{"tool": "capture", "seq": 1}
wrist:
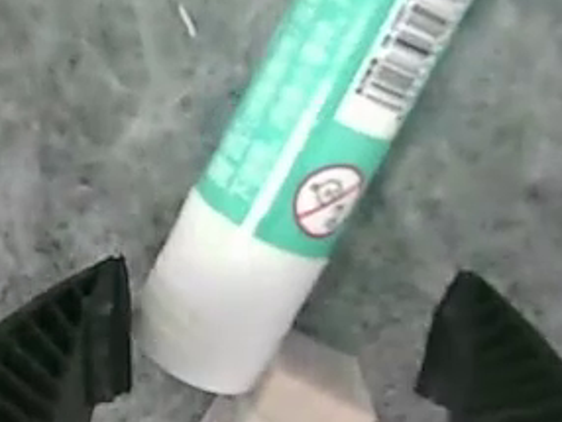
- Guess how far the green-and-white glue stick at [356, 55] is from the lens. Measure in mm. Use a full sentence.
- The green-and-white glue stick at [356, 55] lies at roughly 105 millimetres from the camera.
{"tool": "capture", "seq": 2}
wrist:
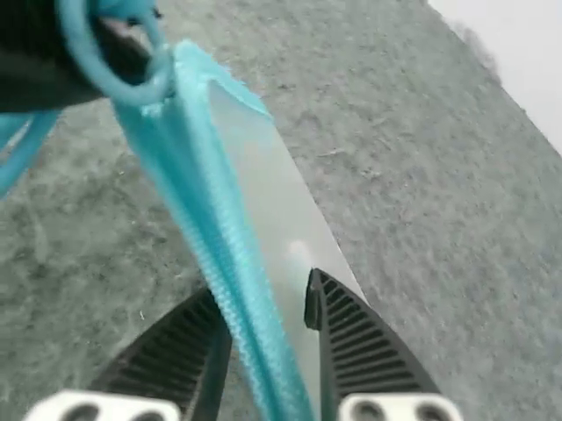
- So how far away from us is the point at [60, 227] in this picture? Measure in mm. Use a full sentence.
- Seen from the camera, the point at [60, 227] lies at a depth of 187 millimetres.
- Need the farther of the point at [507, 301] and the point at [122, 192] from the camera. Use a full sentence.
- In this photo, of the point at [507, 301] and the point at [122, 192], the more distant one is the point at [507, 301].
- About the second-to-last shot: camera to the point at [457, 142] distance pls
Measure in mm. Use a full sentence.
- From where the picture was taken, the point at [457, 142] is about 126 millimetres away.
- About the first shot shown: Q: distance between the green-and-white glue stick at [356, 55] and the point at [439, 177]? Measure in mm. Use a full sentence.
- The point at [439, 177] lies at a distance from the green-and-white glue stick at [356, 55] of about 30 millimetres.
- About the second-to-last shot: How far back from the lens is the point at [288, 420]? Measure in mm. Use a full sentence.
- The z-distance from the camera to the point at [288, 420] is 123 millimetres.
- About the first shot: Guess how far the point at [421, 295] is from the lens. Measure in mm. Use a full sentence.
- Looking through the camera, the point at [421, 295] is about 134 millimetres away.
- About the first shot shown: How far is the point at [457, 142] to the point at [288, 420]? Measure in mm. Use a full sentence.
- Measured point to point, the point at [457, 142] and the point at [288, 420] are 45 millimetres apart.
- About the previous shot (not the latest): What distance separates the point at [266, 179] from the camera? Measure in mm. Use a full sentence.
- The camera sees the point at [266, 179] at a depth of 108 millimetres.
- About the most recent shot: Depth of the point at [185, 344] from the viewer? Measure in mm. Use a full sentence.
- The point at [185, 344] is at a depth of 92 millimetres.
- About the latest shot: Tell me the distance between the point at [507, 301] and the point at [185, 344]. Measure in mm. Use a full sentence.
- The Euclidean distance from the point at [507, 301] to the point at [185, 344] measures 253 millimetres.
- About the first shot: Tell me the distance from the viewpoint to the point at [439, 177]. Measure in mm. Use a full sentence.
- Seen from the camera, the point at [439, 177] lies at a depth of 128 millimetres.
